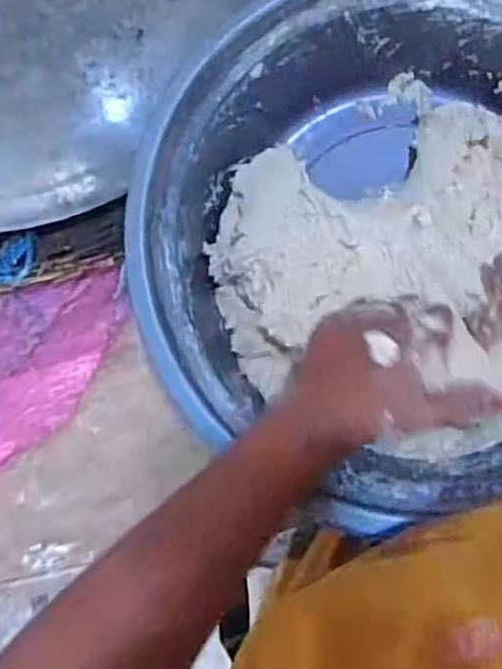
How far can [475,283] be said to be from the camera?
505 millimetres

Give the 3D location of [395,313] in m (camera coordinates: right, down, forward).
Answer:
(0.099, -0.017, 0.471)

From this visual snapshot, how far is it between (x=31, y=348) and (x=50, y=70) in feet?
0.794

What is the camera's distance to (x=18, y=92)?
546mm

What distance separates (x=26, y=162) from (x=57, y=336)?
0.535 ft

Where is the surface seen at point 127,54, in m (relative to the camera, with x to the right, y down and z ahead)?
(-0.103, -0.229, 0.545)

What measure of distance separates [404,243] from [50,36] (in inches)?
13.10

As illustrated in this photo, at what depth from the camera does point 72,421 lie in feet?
2.230

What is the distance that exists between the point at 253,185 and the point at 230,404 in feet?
0.609

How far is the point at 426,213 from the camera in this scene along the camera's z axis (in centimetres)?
52.9

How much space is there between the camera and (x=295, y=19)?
1.711 feet

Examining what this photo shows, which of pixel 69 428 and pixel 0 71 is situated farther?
pixel 69 428

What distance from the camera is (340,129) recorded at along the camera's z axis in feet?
2.152

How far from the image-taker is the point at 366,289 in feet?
1.704

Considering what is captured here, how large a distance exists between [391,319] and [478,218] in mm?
136

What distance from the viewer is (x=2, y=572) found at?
2.198 feet

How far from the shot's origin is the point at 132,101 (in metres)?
0.548

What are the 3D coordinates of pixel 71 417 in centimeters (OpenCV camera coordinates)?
(-15.4, 6.2, 68.0)

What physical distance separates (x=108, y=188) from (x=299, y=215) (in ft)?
0.520
